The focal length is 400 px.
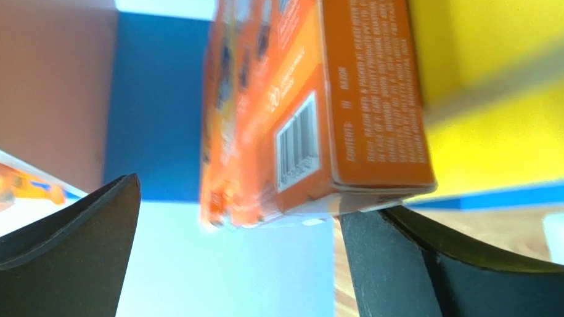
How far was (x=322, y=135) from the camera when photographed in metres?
0.090

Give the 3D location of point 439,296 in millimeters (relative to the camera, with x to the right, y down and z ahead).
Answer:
(29, 25, 78)

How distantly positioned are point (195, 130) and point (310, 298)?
1.811ft

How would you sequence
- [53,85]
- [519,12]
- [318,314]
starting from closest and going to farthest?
[519,12] < [53,85] < [318,314]

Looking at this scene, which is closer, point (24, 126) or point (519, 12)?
point (519, 12)

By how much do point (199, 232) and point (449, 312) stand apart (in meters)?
0.759

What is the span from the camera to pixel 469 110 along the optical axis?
90 millimetres

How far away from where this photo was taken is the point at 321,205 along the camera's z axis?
0.330 feet

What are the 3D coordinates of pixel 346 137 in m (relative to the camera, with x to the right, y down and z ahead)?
(0.014, -0.005, 0.088)

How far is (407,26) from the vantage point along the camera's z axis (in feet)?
0.324

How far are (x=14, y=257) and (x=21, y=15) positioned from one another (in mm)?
127

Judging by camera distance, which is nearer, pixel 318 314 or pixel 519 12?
pixel 519 12

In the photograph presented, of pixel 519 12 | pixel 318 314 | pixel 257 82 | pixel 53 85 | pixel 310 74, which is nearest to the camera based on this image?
pixel 519 12

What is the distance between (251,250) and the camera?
0.817 meters

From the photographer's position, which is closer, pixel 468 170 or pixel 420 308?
pixel 420 308

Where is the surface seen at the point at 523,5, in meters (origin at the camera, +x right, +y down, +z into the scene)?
(0.042, -0.027, 0.073)

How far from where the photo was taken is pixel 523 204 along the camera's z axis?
0.401 meters

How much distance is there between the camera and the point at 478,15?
0.269 feet

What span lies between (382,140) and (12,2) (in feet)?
0.486

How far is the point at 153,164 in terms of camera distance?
14.88 inches

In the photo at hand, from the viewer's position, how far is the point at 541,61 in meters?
0.071

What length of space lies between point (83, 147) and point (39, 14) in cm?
12.9
